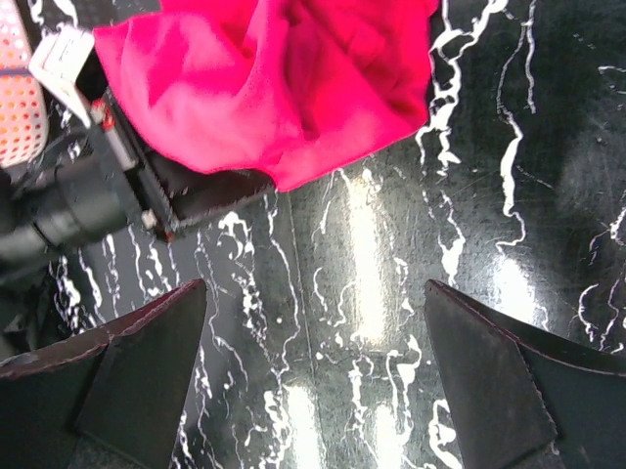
How far from the camera would you say the point at x=192, y=399 is (cm)? -> 45.7
Camera distance of the point at x=188, y=148 (cm)? -> 19.0
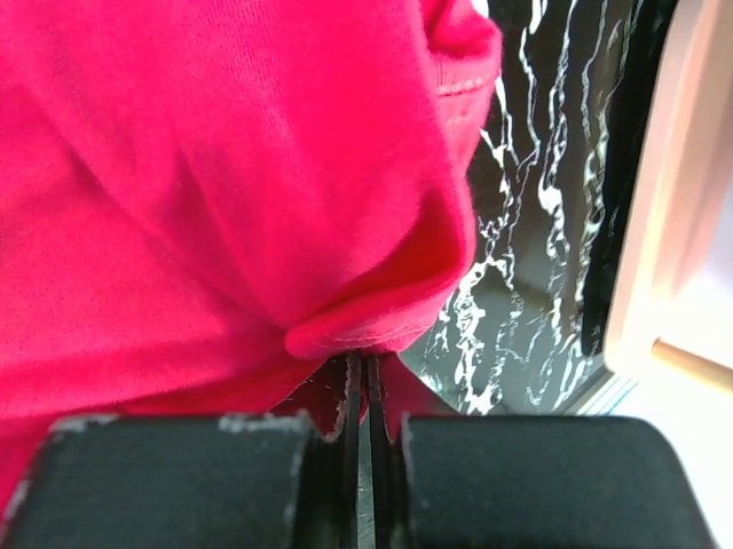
How far from the camera would you say the point at x=198, y=65 is (cm)? -> 11.3
Camera distance of the point at x=229, y=69 (cm)? -> 11.4
